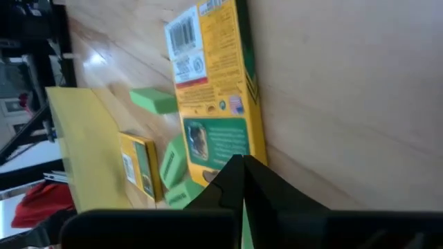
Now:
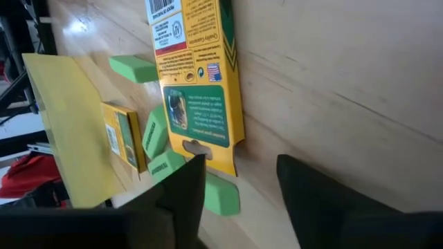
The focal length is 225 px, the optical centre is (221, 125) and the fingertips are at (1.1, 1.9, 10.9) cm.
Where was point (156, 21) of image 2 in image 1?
[178, 57]
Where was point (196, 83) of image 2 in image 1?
[217, 115]
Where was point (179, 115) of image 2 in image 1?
[199, 146]
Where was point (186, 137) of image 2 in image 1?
[207, 168]
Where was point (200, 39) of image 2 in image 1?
[222, 74]
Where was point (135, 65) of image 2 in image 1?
[155, 97]
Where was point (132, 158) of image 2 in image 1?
[149, 188]
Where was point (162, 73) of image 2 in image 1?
[182, 105]
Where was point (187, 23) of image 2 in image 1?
[209, 60]
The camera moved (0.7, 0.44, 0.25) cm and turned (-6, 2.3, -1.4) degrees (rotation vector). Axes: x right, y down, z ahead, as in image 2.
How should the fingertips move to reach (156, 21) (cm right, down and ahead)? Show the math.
In image 1: (178, 57)
Lens distortion: small
Without the rotation = (178, 57) rotated by (6, -2.3, 1.4) degrees = (169, 28)
Disparity in x = 169 - 156 = 13 px
Pixels from centre = 169 - 221 = -52 px
Depth = (focal length · move right - pixels from centre · move ahead) / disparity = (225 · 0.7 - (-52) · 0.25) / 13 = (157.5 - (-13)) / 13 = 170.5 / 13 = 13.1 cm
Right of the camera = (x - centre x) · depth / focal length = (156 - 221) · 13.1 / 225 = -3.8 cm
Down from the camera = (y - centre y) · depth / focal length = (21 - 125) · 13.1 / 225 = -6.1 cm
Offset = (right, down, depth) - fingertips = (-3.8, -6.1, 13.1) - (1.1, 1.9, 10.9) = (-4.9, -8.0, 2.2) cm
Between the fingers? no
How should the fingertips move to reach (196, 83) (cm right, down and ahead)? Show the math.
In image 1: (217, 115)
Lens distortion: small
Without the rotation = (217, 115) rotated by (6, -2.3, 1.4) degrees = (208, 91)
Disparity in x = 208 - 196 = 12 px
Pixels from centre = 208 - 221 = -13 px
Depth = (focal length · move right - pixels from centre · move ahead) / disparity = (225 · 0.7 - (-13) · 0.25) / 12 = (157.5 - (-3.25)) / 12 = 160.75 / 12 = 13.4 cm
Right of the camera = (x - centre x) · depth / focal length = (196 - 221) · 13.4 / 225 = -1.5 cm
Down from the camera = (y - centre y) · depth / focal length = (83 - 125) · 13.4 / 225 = -2.5 cm
Offset = (right, down, depth) - fingertips = (-1.5, -2.5, 13.4) - (1.1, 1.9, 10.9) = (-2.6, -4.4, 2.5) cm
Between the fingers? no
